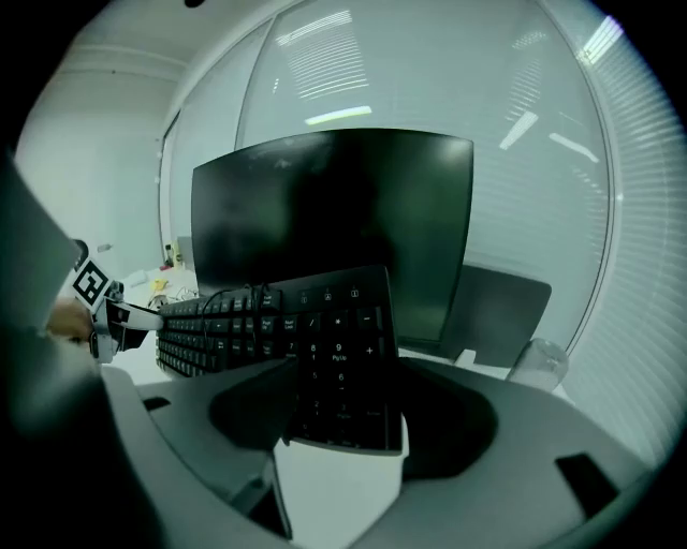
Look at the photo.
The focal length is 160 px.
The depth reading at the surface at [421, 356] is 361 mm.
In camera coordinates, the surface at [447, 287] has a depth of 235 mm.
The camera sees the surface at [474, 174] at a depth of 255 mm.
